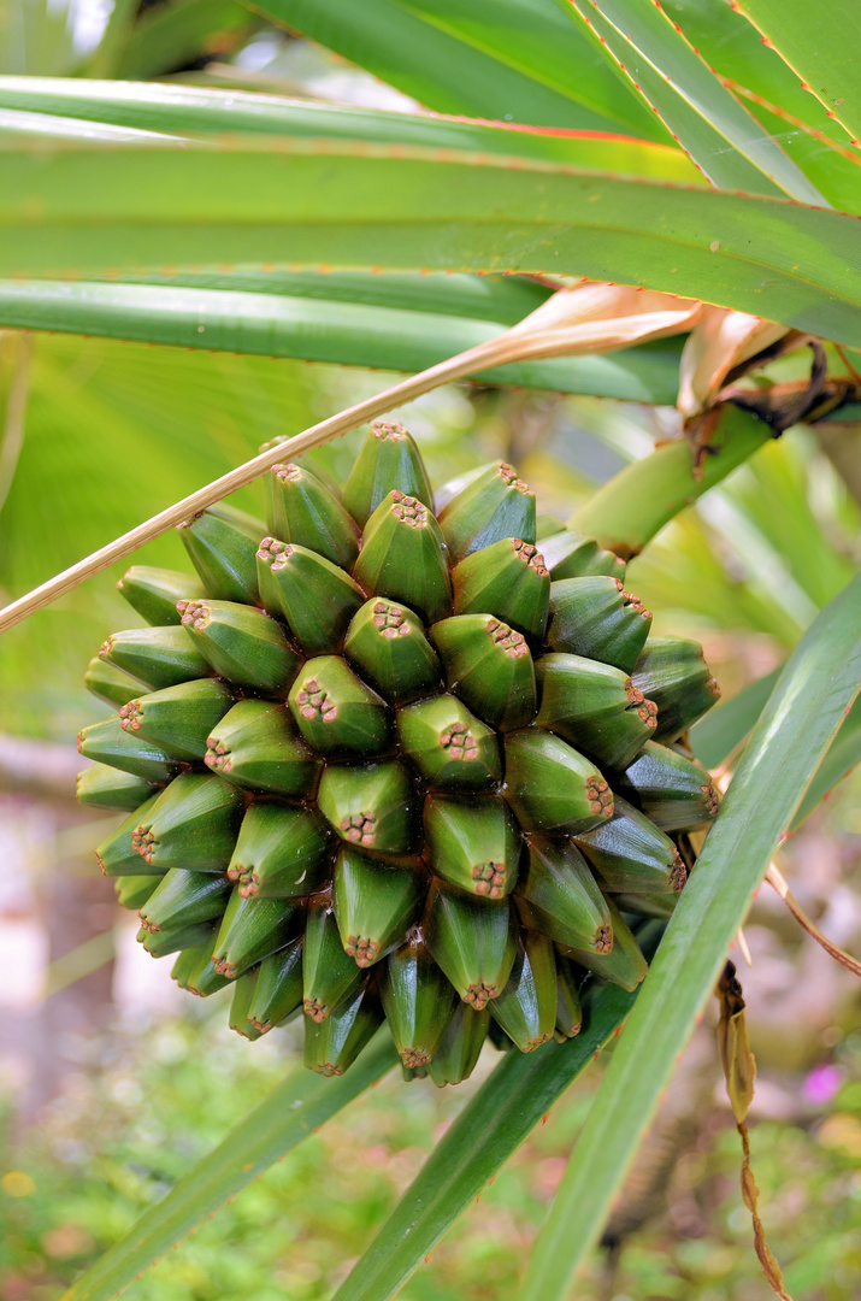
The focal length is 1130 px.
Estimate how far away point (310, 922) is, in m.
0.254
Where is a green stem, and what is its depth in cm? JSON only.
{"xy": [665, 484], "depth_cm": 30.4}
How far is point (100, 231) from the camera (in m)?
0.155
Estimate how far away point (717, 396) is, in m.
0.306
